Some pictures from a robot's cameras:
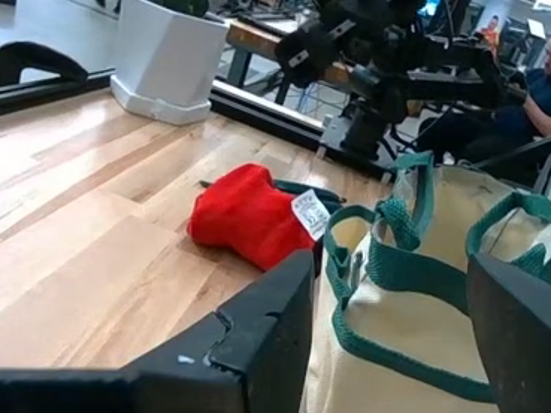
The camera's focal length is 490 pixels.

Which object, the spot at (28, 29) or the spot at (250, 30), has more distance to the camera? The spot at (28, 29).
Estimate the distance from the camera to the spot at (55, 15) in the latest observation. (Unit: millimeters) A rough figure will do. 4095 mm.
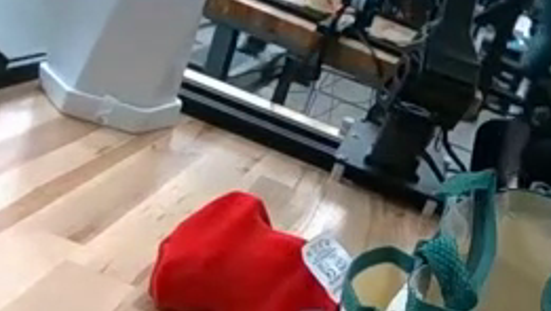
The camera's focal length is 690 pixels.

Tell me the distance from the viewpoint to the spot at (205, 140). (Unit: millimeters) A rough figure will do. 731 mm.
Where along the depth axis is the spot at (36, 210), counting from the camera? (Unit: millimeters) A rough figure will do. 488 mm.
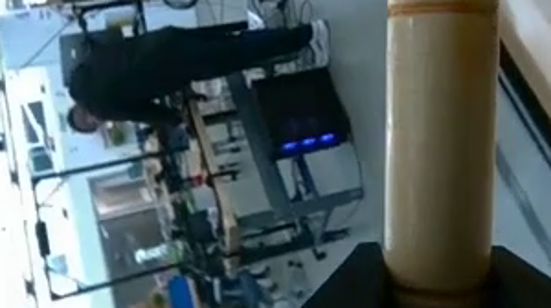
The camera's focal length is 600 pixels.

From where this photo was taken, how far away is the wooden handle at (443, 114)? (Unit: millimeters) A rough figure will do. 79 mm.
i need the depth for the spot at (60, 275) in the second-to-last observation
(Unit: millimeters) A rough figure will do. 421 mm.
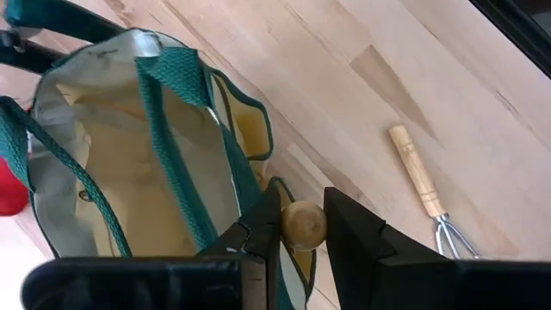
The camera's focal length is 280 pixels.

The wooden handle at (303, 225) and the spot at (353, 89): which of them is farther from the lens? The spot at (353, 89).
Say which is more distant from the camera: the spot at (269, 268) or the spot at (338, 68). The spot at (338, 68).
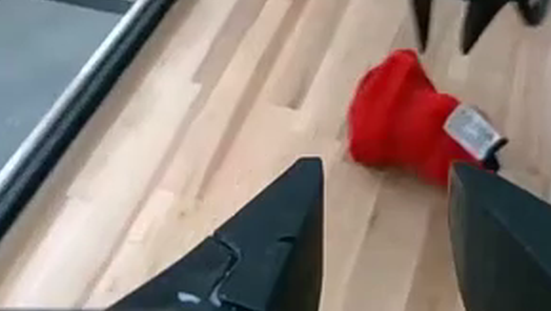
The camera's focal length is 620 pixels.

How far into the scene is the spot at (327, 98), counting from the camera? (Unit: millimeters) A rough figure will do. 565 mm.
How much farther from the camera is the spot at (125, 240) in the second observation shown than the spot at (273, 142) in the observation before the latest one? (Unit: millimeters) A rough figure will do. 206 mm.
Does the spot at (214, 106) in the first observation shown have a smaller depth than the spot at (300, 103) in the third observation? Yes.
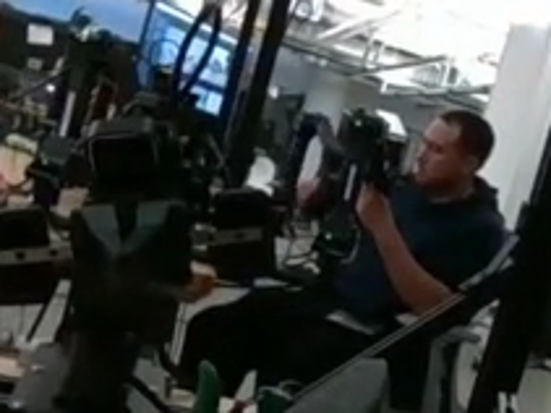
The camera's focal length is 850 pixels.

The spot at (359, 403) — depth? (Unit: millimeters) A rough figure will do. 90 mm.
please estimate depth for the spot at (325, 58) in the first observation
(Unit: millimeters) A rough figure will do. 563 mm.
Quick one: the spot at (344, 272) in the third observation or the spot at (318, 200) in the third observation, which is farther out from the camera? The spot at (318, 200) in the third observation.
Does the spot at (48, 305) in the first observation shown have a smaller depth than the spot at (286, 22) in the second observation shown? Yes.
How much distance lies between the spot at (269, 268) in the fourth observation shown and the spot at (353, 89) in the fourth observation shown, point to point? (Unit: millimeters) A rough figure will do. 245 mm.
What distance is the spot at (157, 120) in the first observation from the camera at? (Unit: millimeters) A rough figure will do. 664 mm.
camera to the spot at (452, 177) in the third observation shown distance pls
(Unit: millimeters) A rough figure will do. 80 mm.
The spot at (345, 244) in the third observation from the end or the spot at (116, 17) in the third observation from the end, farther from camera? The spot at (116, 17) in the third observation from the end.
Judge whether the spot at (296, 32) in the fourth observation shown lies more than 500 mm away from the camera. No.
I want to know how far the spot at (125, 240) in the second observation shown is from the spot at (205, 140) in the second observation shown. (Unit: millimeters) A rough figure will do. 258 mm.
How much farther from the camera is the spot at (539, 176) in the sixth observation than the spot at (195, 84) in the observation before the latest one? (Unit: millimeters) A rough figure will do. 206 mm.
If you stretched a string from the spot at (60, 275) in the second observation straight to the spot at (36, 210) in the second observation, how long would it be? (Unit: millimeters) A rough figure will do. 81 mm.
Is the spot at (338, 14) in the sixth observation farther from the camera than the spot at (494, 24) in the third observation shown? Yes.
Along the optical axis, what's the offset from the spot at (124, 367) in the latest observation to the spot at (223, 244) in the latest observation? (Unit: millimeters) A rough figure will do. -145 mm.
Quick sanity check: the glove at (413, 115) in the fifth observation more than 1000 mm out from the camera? No.
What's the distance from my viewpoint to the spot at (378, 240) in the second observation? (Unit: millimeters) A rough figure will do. 626 mm.
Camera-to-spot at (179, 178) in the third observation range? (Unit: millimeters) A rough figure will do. 3877 mm.
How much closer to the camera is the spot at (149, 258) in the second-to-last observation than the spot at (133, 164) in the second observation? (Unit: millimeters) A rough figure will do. 122 mm.
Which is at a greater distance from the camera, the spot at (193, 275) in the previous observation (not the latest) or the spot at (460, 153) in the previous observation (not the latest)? The spot at (460, 153) in the previous observation (not the latest).
